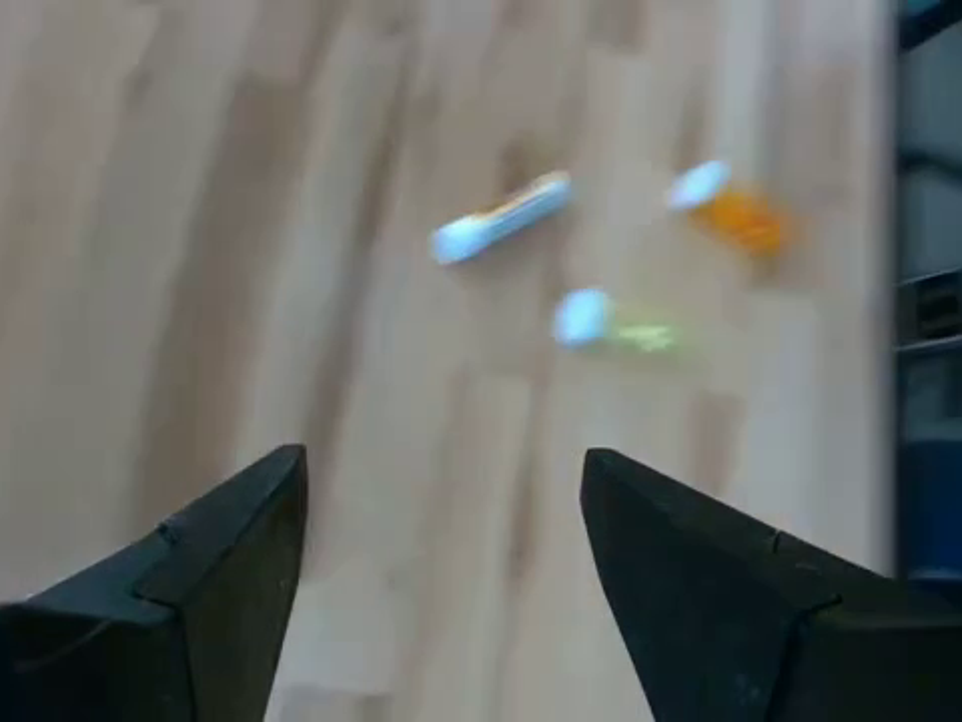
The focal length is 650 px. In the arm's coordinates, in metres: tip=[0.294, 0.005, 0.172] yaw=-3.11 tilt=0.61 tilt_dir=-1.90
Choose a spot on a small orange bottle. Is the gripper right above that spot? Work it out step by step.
Small orange bottle: at (736, 211)
Spot straight below the gripper: (321, 499)
Gap right in the picture ≈ 0.234 m
Gap up in the picture ≈ 0.162 m
Picture right, in the arm's axes = (cos(yaw), sin(yaw)) = (cos(-3.11), sin(-3.11)) = (-1.000, -0.032)
Picture up, in the arm's axes = (-sin(yaw), cos(yaw)) = (0.032, -1.000)
Move = gap right · picture right + gap up · picture up = 0.234 · (-1.000, -0.032) + 0.162 · (0.032, -1.000) = (-0.229, -0.169) m
New position = tip + move = (0.294, 0.005) + (-0.229, -0.169) = (0.065, -0.164) m
Distance to move = √((-0.229)² + (-0.169)²) = 0.285 m
Lined up (within 0.02 m)? 0.285 ≥ 0.02, so no
